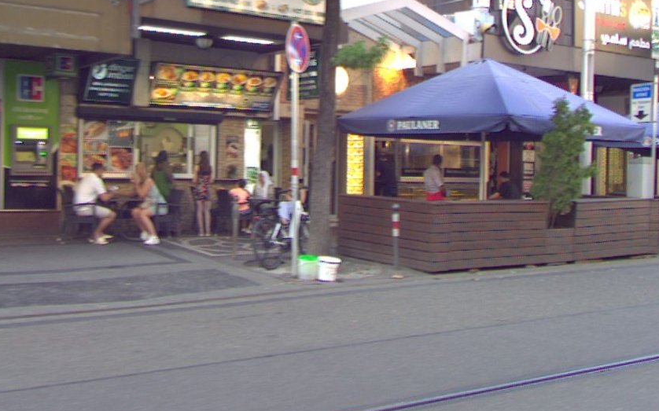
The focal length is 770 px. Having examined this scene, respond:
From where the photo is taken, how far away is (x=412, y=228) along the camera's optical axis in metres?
11.4

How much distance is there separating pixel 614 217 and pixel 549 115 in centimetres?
264

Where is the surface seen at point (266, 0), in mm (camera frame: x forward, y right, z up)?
(12604, -1059, 3249)

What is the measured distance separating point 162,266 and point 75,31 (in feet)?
11.4

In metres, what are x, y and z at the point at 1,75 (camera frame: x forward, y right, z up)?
(12.31, -5.50, 2.09)

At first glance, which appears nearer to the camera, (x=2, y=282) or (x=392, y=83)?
(x=2, y=282)

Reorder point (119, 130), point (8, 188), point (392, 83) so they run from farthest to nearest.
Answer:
point (392, 83) > point (119, 130) > point (8, 188)

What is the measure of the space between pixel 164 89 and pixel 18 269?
5332mm

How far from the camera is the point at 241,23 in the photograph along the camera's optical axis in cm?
1250

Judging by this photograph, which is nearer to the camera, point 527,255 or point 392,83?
point 527,255

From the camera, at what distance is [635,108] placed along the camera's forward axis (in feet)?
53.2

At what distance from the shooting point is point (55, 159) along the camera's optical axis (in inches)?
508

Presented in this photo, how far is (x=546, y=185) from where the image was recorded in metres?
13.1

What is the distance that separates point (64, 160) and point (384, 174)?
7.32m

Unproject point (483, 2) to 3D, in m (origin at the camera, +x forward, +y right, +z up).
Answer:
(18.43, 3.48, 4.53)

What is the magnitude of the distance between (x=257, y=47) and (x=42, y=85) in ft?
14.7

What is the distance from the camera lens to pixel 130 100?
1365 centimetres

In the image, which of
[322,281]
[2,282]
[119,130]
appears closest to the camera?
[2,282]

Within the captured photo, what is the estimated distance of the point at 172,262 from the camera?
10647 mm

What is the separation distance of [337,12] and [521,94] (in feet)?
11.3

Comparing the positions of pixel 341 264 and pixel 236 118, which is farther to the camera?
pixel 236 118

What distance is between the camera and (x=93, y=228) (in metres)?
12.4

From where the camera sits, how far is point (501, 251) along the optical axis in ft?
42.2
